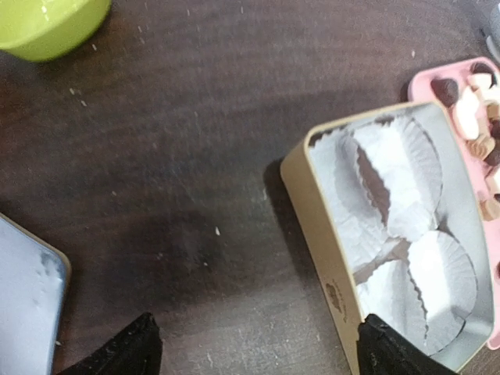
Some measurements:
Q1. Would moving the gripper left take it toward the pink tray at column 419, row 90?
A1. No.

Q2. For avoiding the chocolate at column 445, row 87, which lateral direction is correct for the gripper?
A2. Left.

Q3. If the goal is to widen the gap to the pink tray at column 419, row 90, should the gripper travel up or down in the image?
A3. Down.

